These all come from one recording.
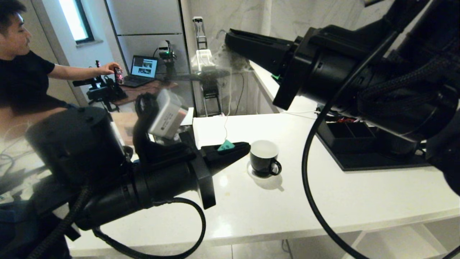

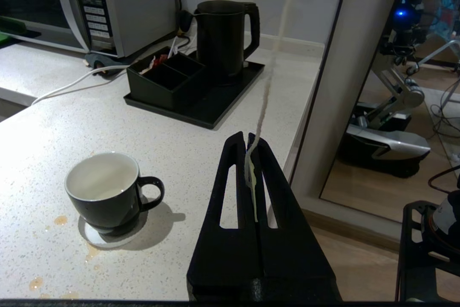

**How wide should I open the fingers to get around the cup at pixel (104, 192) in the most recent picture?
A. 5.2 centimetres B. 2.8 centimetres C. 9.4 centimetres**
C

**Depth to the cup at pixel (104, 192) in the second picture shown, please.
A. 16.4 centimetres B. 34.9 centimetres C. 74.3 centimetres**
B

